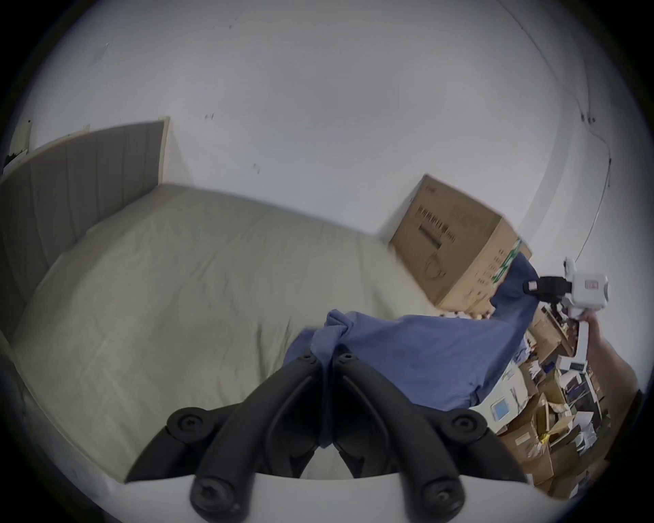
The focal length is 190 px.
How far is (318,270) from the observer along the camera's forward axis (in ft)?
2.277

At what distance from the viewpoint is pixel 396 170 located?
0.973 metres

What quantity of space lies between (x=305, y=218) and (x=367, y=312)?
2.099 feet

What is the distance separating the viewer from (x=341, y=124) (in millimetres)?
811

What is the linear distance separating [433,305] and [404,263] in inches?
12.55

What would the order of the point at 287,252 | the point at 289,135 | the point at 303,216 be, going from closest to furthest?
the point at 287,252, the point at 289,135, the point at 303,216

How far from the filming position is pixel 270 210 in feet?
3.179

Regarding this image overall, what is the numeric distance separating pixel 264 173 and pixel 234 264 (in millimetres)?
601

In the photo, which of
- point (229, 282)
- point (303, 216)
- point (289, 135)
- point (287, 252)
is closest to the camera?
point (229, 282)

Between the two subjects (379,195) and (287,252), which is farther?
(379,195)

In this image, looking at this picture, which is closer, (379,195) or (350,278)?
(350,278)

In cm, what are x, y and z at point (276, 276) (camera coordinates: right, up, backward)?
(-15.8, -4.4, -58.7)

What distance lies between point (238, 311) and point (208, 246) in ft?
0.952

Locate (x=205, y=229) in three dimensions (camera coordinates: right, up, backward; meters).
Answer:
(-0.464, 0.127, -0.641)

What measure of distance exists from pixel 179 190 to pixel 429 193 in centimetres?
140.9

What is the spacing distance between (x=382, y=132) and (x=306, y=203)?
0.574 metres

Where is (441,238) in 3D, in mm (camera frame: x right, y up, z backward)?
(557, 114, -833)

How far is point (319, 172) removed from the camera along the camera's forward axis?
0.952m

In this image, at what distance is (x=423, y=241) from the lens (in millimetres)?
957

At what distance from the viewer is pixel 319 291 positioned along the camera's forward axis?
1.983ft

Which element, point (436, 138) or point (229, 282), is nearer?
point (229, 282)

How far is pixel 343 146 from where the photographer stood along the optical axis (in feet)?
2.890

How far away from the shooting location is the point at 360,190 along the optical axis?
1.027 meters
